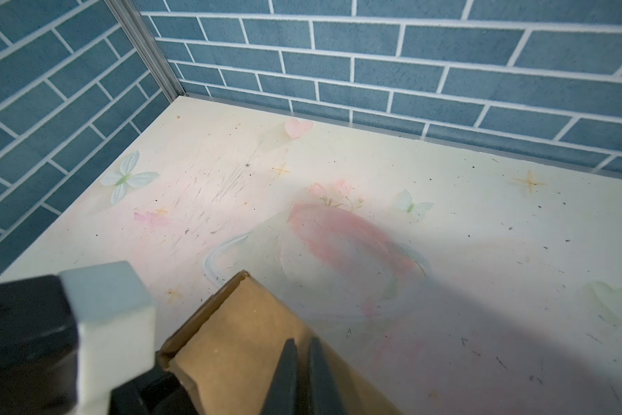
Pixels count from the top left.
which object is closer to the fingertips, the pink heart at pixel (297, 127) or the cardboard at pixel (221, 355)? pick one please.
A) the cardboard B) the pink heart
A) the cardboard

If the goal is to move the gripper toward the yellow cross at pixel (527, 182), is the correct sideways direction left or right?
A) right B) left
A) right

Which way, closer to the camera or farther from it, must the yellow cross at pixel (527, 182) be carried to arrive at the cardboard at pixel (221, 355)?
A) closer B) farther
A) closer

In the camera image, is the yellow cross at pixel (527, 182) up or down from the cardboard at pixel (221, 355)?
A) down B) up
B) up

